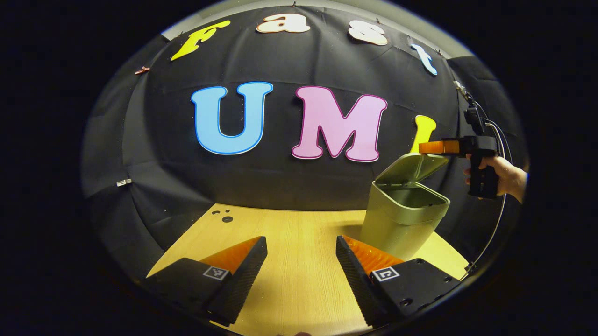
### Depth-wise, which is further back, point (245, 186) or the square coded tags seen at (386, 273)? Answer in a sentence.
Comparing how far point (245, 186) and the square coded tags seen at (386, 273) are from the camera, the farther is point (245, 186).

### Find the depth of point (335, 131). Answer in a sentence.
The distance from the camera to point (335, 131) comes out to 0.515 m.

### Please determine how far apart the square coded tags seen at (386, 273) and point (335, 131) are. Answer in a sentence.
The square coded tags seen at (386, 273) and point (335, 131) are 0.521 m apart.

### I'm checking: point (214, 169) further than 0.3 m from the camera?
yes

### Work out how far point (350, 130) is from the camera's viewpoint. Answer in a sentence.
The estimated depth of point (350, 130) from the camera is 0.514 m.

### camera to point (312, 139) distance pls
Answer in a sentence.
The range from the camera to point (312, 139) is 0.525 m.

